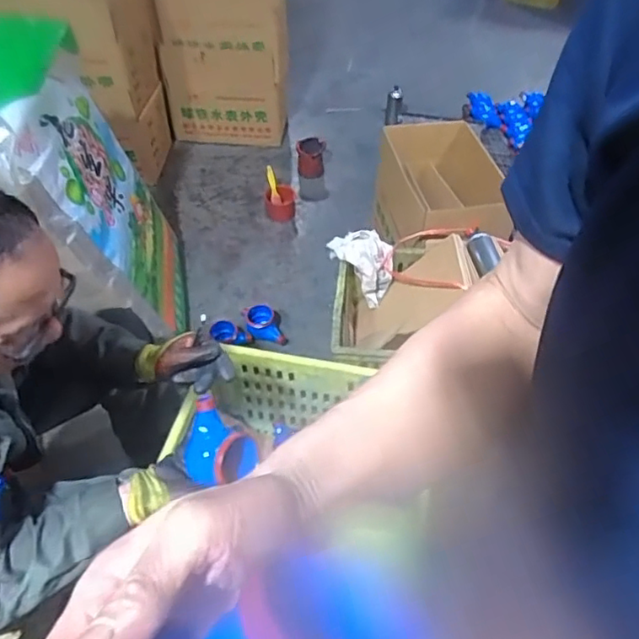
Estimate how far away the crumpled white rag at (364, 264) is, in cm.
146.0
